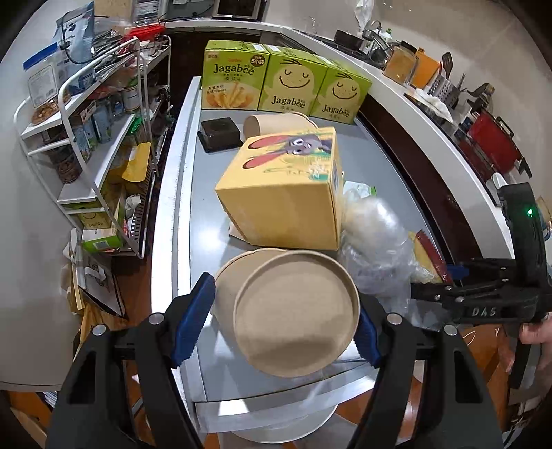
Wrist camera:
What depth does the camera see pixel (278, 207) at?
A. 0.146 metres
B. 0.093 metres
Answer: A
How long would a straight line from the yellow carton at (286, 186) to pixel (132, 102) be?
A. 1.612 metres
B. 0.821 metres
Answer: B
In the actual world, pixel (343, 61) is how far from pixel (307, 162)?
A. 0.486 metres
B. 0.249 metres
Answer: A
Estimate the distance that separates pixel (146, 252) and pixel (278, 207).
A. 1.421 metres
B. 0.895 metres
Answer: B
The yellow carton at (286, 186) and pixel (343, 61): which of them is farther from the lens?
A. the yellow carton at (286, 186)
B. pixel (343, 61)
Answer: B
